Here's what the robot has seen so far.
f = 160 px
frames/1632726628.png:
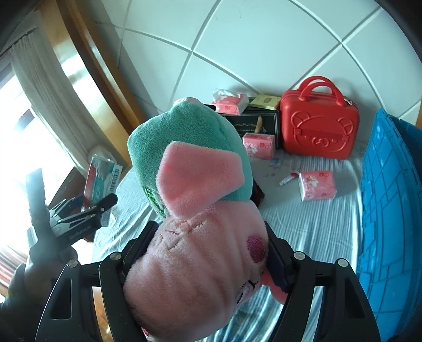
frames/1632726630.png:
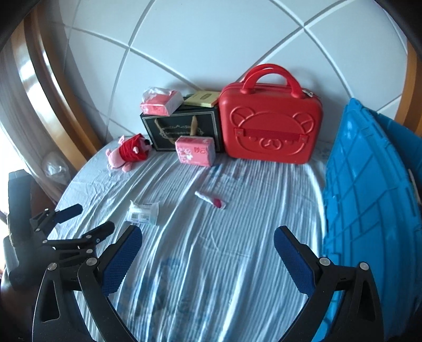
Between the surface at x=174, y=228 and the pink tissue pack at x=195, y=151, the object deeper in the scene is the pink tissue pack at x=195, y=151.
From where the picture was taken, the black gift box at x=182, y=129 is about 0.52 m away.
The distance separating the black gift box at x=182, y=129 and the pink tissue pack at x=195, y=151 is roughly 0.10 m.
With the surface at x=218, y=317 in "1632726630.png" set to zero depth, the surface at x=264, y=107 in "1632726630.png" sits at 0.10 m.
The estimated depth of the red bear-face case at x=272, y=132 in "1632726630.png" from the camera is 0.40 m.
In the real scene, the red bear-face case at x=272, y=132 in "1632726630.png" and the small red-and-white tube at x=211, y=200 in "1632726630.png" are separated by 0.25 m, point to point.
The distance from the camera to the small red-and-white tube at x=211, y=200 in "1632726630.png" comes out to 0.45 m.
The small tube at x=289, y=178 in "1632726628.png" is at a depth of 0.52 m.
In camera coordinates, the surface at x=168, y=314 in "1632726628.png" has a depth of 0.05 m.
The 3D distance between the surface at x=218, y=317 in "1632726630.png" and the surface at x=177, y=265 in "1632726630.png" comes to 0.16 m.
